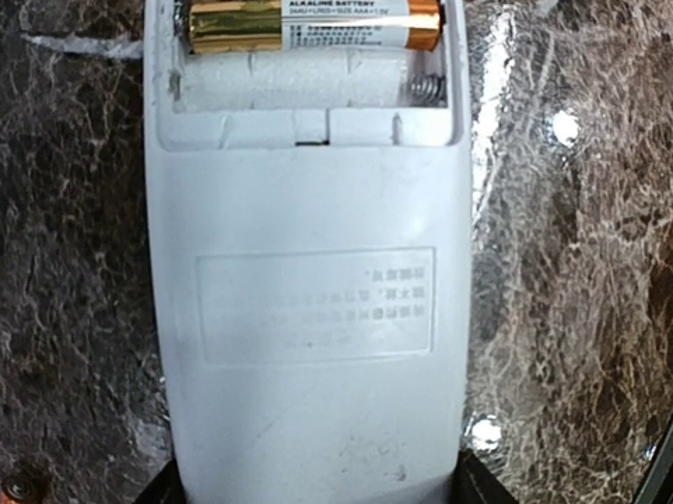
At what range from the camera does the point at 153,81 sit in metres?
0.069

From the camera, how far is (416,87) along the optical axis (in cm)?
7.9

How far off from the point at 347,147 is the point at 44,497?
11.5cm

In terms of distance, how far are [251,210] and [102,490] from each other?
83 millimetres

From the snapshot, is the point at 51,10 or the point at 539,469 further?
the point at 539,469

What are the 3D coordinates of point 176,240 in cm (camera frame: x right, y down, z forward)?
(-2.4, -0.2, 7.0)

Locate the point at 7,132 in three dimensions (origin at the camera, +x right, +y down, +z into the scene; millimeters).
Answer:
(-71, -25, 85)

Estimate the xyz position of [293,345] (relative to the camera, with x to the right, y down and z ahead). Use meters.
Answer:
(-0.007, 0.015, 0.074)

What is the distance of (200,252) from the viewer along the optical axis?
71 mm

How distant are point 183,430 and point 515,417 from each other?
73 millimetres

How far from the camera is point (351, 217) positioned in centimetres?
7.3

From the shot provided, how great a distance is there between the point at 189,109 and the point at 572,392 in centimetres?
10.4

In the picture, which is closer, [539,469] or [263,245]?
[263,245]

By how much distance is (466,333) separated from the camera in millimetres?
80

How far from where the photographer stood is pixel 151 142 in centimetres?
6.9

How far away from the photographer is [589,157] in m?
0.095

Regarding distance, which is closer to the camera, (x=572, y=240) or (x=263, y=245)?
(x=263, y=245)

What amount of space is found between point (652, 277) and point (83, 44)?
0.461 feet

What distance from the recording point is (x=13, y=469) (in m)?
0.096

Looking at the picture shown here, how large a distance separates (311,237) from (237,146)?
1.8cm

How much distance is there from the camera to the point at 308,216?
7.2 centimetres
